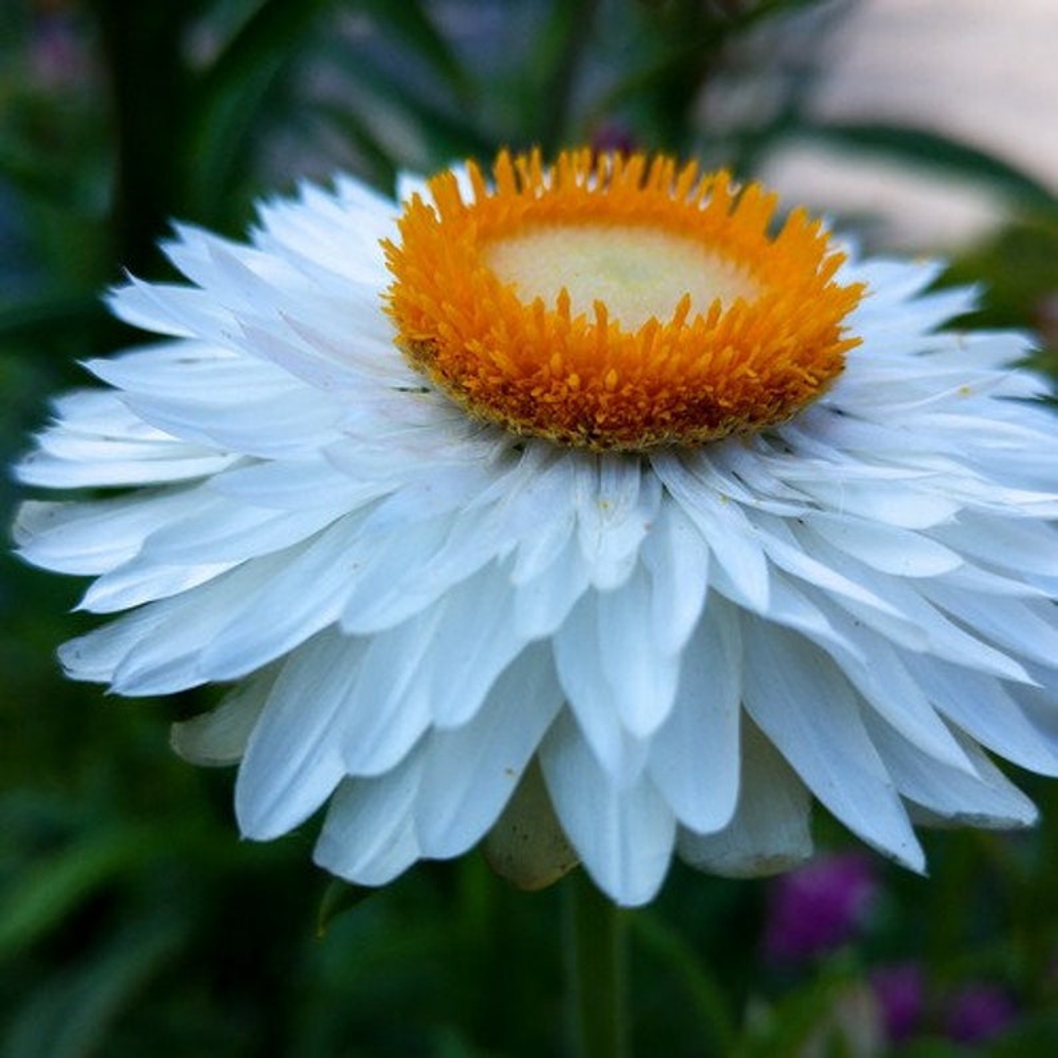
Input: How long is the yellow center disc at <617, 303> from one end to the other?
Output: 26 mm
